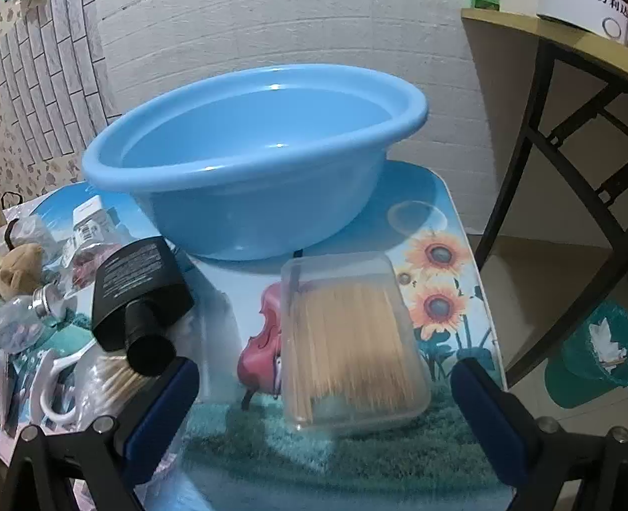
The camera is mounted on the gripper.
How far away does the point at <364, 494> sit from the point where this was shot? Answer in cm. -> 10.2 cm from the camera.
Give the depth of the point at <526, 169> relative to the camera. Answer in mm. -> Approximately 689 mm.
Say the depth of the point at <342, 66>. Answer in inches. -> It's about 10.4 in away.
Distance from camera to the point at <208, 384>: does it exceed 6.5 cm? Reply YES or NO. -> YES
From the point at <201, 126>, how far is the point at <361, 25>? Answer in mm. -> It's about 476 mm.
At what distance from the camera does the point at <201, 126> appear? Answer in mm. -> That's 283 mm.
